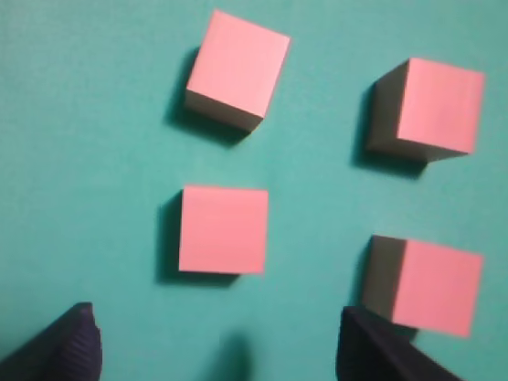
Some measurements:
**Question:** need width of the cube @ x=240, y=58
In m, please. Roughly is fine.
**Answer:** 0.03 m

